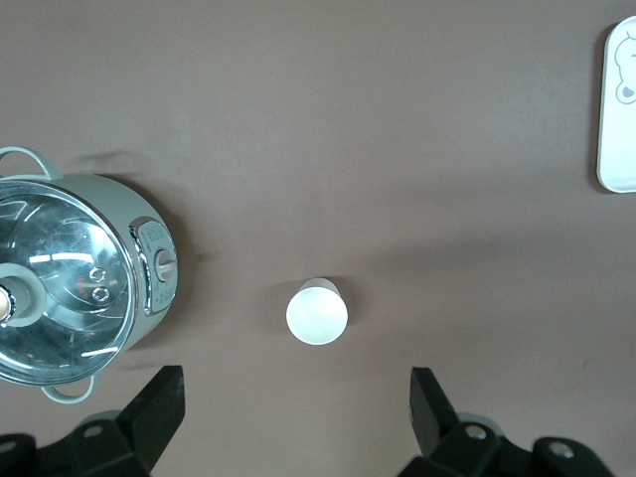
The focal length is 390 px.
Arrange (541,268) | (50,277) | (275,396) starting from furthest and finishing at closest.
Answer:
1. (275,396)
2. (541,268)
3. (50,277)

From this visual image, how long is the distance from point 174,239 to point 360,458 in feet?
1.478

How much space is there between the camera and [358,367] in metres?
0.587

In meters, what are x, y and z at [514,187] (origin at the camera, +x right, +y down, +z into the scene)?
(0.269, -0.077, 0.534)

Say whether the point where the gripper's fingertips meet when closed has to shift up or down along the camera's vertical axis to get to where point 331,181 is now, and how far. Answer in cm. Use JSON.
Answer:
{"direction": "up", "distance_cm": 14.8}

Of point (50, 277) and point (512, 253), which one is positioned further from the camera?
point (512, 253)

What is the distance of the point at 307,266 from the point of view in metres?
0.562

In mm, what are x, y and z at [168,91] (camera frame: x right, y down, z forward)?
(-208, -206, 522)

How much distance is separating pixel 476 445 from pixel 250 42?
1.761ft

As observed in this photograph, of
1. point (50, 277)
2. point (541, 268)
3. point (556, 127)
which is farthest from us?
point (541, 268)

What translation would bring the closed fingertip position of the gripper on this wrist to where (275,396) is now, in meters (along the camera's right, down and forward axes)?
(-0.061, 0.177, 0.435)

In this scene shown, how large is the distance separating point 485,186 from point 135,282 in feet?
1.530

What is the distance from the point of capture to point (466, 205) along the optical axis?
1.772 ft

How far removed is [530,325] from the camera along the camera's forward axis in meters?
0.569

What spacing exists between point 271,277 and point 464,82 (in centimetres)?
37.8

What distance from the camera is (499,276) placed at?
55.7 cm

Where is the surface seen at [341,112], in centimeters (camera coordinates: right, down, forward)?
(2.7, -17.7, 52.2)

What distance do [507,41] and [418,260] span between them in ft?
1.028

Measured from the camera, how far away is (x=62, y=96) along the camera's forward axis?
52.6cm

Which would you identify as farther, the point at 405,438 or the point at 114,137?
the point at 405,438

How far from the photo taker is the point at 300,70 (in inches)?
20.23

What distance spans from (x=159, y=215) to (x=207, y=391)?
11.08 inches

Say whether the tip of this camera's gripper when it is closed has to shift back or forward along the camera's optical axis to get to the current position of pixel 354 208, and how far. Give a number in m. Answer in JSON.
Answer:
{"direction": "forward", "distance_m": 0.381}

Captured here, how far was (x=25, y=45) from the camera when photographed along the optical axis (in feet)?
1.692

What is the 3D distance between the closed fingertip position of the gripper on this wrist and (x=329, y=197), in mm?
400

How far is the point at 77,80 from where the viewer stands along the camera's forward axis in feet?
1.713
